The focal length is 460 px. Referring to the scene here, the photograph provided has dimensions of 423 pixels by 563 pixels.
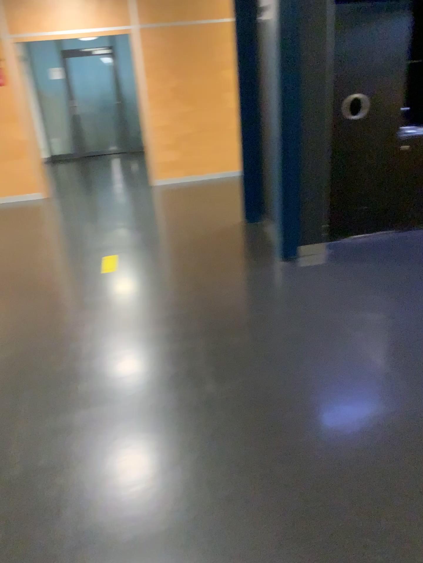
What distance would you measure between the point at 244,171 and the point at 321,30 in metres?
1.42

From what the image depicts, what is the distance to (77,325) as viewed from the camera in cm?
304

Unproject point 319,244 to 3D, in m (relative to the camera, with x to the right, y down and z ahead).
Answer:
(0.93, -0.27, 3.96)

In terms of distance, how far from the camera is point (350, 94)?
3.69m

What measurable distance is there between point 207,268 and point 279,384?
1597mm

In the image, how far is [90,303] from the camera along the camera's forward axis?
3328 mm

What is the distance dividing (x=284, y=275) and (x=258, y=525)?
2128 millimetres

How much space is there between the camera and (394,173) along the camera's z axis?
4031mm

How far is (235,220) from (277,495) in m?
3.42

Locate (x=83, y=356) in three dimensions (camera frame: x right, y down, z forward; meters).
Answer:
(-0.74, 0.47, 2.69)

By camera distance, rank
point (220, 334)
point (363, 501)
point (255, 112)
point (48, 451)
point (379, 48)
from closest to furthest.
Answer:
point (363, 501) → point (48, 451) → point (220, 334) → point (379, 48) → point (255, 112)

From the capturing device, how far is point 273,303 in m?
3.11

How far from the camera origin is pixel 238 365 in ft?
8.20

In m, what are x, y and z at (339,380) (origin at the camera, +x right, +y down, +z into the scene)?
(0.64, 0.52, 2.31)

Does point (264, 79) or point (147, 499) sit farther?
point (264, 79)

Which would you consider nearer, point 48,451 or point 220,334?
point 48,451

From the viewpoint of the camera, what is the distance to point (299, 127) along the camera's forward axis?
356 centimetres

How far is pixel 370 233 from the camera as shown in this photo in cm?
419

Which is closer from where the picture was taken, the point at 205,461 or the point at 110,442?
the point at 205,461

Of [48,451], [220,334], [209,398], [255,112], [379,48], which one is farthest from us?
[255,112]

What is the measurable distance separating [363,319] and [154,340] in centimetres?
128

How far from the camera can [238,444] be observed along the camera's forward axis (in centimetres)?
197

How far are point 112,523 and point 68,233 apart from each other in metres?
3.69
